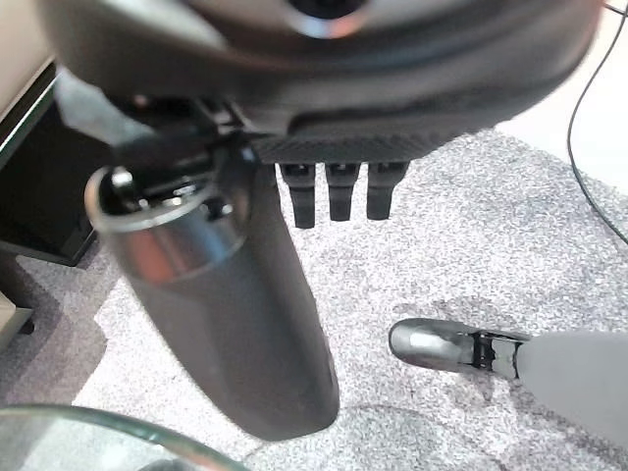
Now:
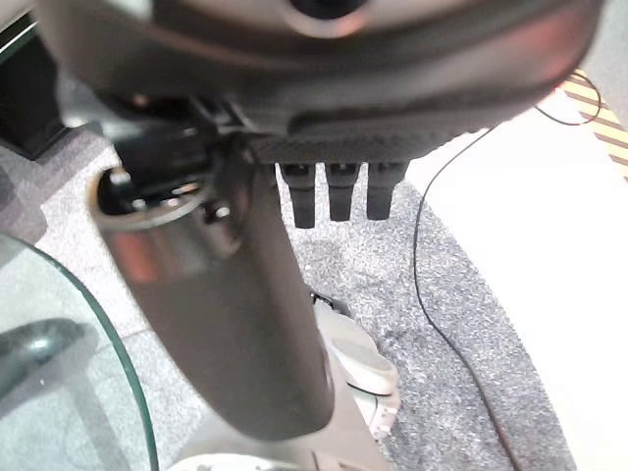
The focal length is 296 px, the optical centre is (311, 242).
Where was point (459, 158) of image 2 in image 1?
[597, 97]
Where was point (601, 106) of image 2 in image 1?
out of view
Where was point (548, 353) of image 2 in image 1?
out of view
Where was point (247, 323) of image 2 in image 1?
on the gripper
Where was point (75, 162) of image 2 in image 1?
hidden
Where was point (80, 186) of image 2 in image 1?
hidden
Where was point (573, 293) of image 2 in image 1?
out of view
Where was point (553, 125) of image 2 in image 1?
out of view
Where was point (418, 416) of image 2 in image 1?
out of view
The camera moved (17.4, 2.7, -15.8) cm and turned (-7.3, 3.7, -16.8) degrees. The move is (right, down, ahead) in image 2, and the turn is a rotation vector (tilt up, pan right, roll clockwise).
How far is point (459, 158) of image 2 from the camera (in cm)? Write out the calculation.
Match in image 1: (597, 97)
Lens distortion: small
Corrected for the turn = (597, 97) rotated by (7.3, -3.7, 16.8) degrees = (610, 147)
Parallax in x = 610 − 459 = 151 px
Pixels from centre = 610 − 311 = 299 px
Depth = (focal length × move right − pixels from centre × move ahead) ÷ parallax = (296 × 17.4 − 299 × (-15.8)) ÷ 151 = (5150.4 − (-4724.2)) ÷ 151 = 9874.6 ÷ 151 = 65.4 cm
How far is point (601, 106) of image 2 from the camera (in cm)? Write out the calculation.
Match in image 1: out of view, so can't triangulate
Depth ≈ 63.4 cm
